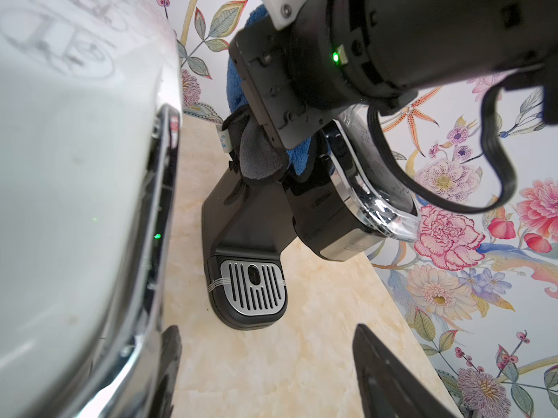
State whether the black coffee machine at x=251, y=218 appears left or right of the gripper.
That's left.
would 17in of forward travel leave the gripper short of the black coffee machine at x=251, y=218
No
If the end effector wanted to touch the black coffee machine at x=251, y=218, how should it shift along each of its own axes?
It's 0.8in left, 2.0in down and 7.1in forward in the gripper's frame.
